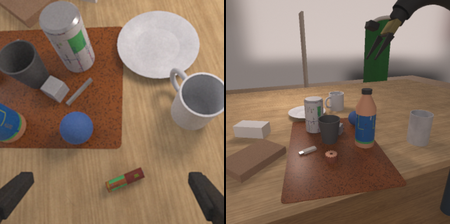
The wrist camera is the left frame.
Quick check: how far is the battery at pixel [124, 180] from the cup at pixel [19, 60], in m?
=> Taking depth into account, the battery at pixel [124, 180] and the cup at pixel [19, 60] are 0.303m apart.
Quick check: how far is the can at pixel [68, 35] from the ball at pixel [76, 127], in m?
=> Taking depth into account, the can at pixel [68, 35] and the ball at pixel [76, 127] are 0.147m apart.
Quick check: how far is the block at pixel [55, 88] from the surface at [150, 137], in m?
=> Taking depth into account, the block at pixel [55, 88] and the surface at [150, 137] are 0.200m apart.
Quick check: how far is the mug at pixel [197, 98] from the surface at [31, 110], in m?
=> Taking depth into account, the mug at pixel [197, 98] and the surface at [31, 110] are 0.327m apart.
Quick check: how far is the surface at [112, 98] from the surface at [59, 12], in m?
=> Taking depth into account, the surface at [112, 98] and the surface at [59, 12] are 0.171m apart.
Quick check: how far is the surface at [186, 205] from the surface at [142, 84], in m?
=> Taking depth into account, the surface at [186, 205] and the surface at [142, 84] are 0.230m apart.
